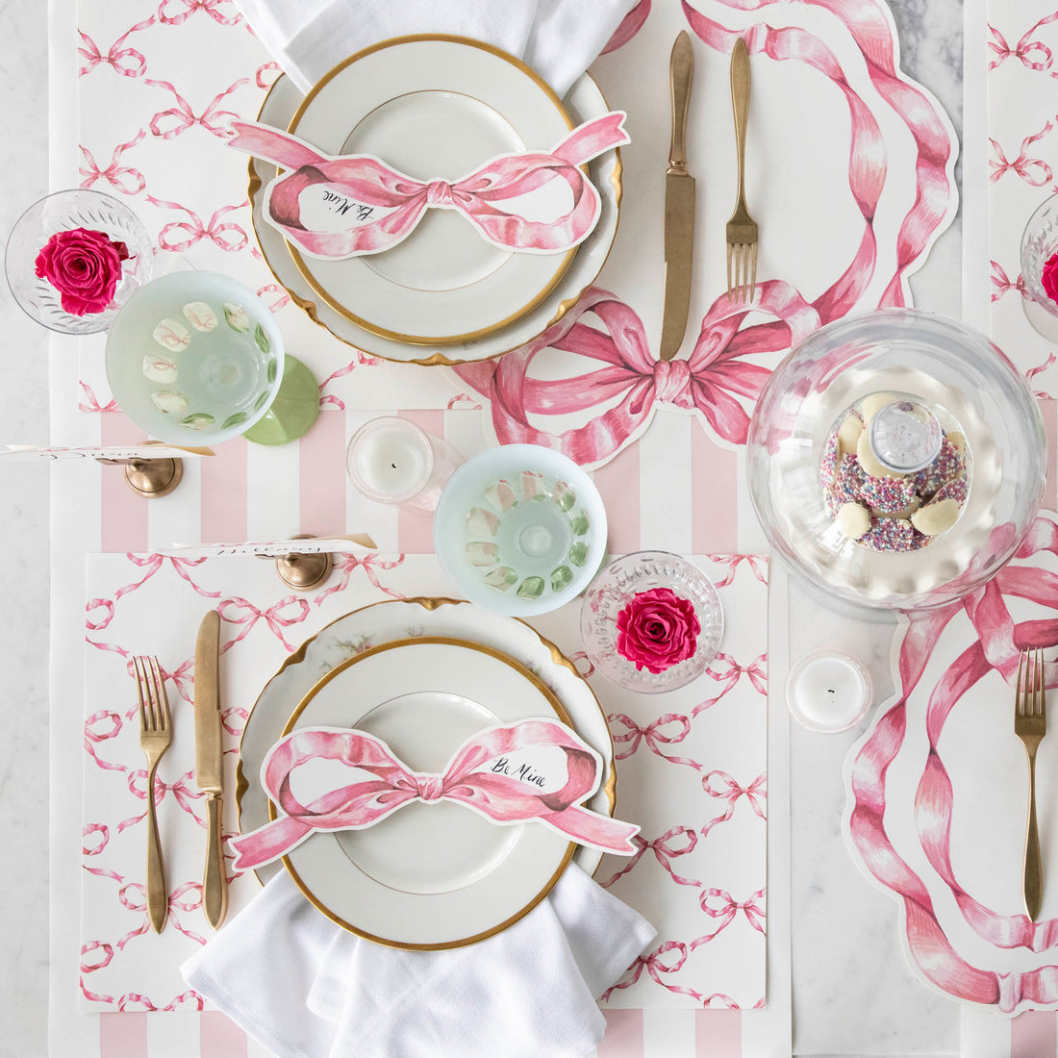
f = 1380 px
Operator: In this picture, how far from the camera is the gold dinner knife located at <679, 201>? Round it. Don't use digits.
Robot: ninety-three centimetres
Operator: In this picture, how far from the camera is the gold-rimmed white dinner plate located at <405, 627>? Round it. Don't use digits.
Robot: ninety-two centimetres
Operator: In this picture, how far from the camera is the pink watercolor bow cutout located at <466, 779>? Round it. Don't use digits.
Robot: ninety-one centimetres
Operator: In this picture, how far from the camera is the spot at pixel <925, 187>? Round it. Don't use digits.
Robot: ninety-four centimetres
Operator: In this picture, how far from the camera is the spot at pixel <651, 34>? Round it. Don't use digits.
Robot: ninety-four centimetres
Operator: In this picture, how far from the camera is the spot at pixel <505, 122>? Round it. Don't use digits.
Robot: ninety-two centimetres
